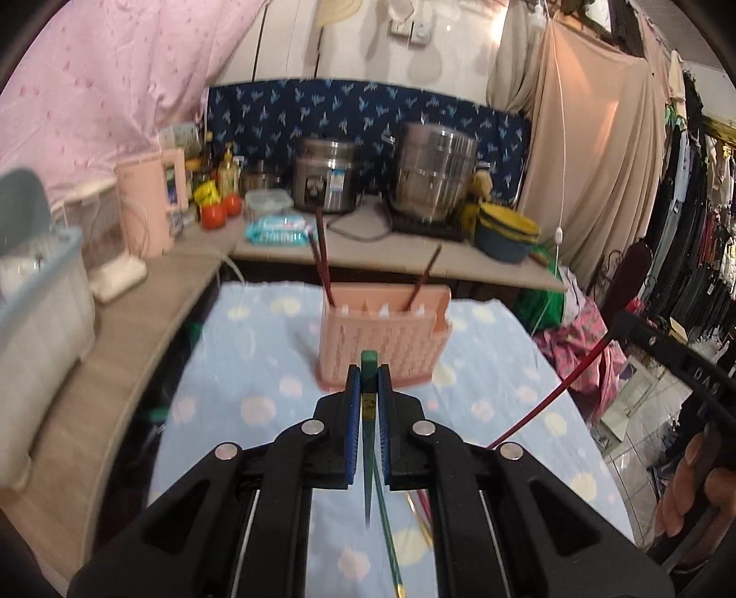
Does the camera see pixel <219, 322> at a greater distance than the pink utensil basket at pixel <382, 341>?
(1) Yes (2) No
1
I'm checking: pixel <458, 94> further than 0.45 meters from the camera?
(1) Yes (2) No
1
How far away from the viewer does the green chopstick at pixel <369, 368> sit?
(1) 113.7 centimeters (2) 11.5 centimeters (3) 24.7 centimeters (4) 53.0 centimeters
2
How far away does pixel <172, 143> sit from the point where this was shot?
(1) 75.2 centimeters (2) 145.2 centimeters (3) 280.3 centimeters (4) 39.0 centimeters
1
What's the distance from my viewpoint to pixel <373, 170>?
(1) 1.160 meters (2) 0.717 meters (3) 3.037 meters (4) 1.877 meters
1
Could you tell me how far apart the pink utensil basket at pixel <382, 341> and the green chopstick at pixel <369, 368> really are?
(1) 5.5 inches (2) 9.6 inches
2
